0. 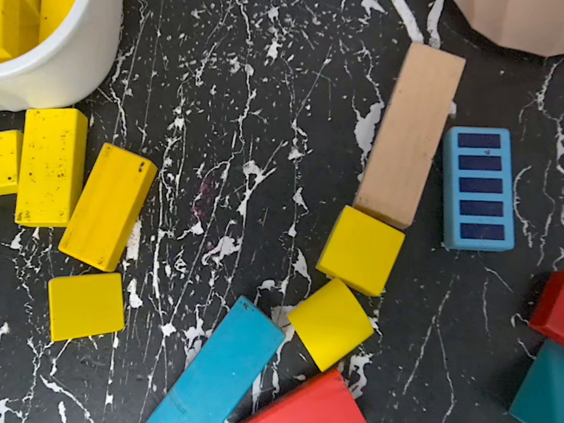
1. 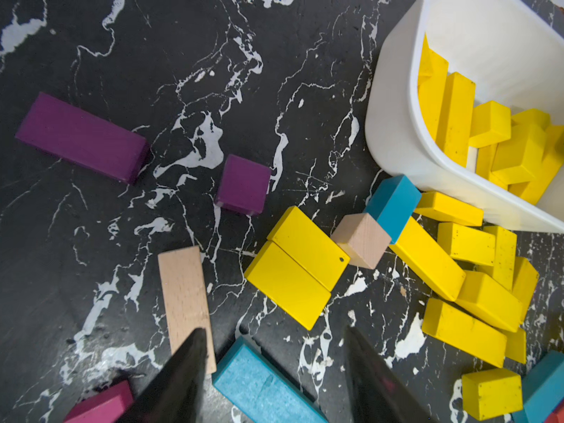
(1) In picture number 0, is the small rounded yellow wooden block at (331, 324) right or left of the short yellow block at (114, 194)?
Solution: right
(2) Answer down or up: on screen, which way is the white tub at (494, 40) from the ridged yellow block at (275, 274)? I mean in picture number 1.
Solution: up
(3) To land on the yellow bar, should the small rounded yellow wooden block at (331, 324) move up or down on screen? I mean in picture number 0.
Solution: up
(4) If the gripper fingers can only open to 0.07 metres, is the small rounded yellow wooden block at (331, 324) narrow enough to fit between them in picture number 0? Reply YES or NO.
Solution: YES.
